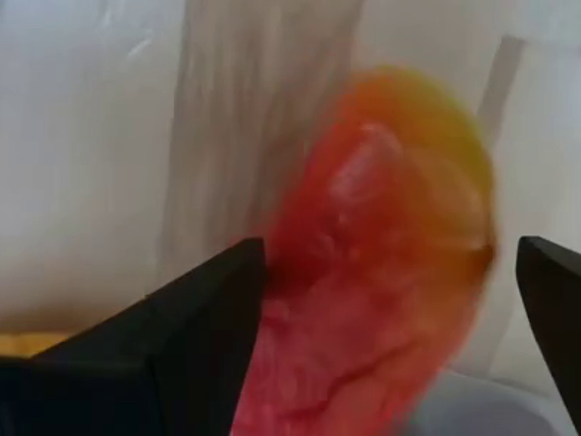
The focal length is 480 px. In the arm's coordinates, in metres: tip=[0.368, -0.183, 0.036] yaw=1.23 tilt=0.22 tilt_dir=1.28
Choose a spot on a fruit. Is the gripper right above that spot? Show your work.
Fruit: at (387, 230)
Going straight down, the gripper lands at: (390, 245)
Offset right in the image ~ 0.000 m
Offset up in the image ~ 0.004 m
Image right, in the arm's axes = (cos(yaw), sin(yaw)) = (cos(1.23), sin(1.23)) = (0.334, 0.942)
Image up, in the arm's axes = (-sin(yaw), cos(yaw)) = (-0.942, 0.334)
Move = offset right * image right + offset up * image up = 0.000 * (0.334, 0.942) + 0.004 * (-0.942, 0.334) = (-0.004, 0.001) m
Goal = tip + move = (0.368, -0.183) + (-0.004, 0.001) = (0.364, -0.182) m
Length of the move = sqrt((-0.004)**2 + 0.001**2) = 0.004 m
Lined up (within 0.02 m)? 0.004 < 0.02, so yes
